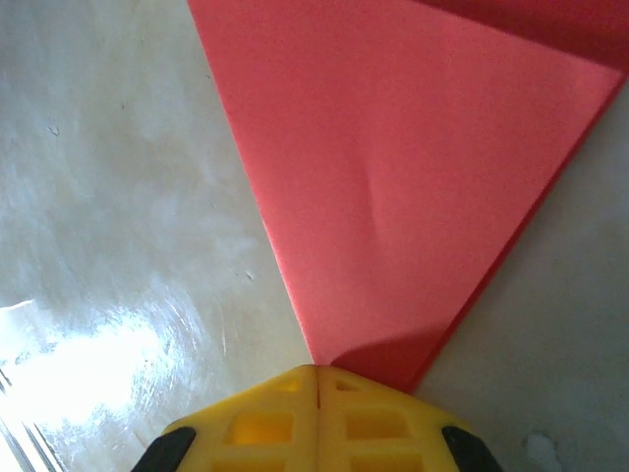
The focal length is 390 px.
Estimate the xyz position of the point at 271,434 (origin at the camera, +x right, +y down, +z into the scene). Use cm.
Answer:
(-0.8, 3.6, 7.1)

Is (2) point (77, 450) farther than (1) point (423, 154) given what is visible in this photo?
Yes

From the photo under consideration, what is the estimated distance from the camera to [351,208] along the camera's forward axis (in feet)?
0.257

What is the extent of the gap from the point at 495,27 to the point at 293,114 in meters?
0.041

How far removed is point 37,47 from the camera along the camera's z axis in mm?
142

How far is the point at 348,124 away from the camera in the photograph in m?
0.075

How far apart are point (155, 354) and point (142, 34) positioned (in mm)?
102

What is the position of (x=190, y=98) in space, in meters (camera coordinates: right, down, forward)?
(-0.033, -0.038, 0.102)

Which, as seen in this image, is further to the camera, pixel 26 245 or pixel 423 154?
pixel 26 245

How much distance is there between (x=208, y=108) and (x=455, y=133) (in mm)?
63

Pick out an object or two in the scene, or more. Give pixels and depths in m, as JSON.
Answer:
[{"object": "red triangle", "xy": [393, 177], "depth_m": 0.072}]

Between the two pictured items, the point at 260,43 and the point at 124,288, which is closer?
the point at 260,43

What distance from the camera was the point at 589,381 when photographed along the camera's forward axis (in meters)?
0.062

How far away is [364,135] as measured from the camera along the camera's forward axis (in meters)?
0.074

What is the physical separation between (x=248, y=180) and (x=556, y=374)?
7.5cm

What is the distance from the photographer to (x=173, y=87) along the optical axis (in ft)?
0.344

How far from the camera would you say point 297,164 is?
0.084 m

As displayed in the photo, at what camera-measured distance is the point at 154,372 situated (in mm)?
137
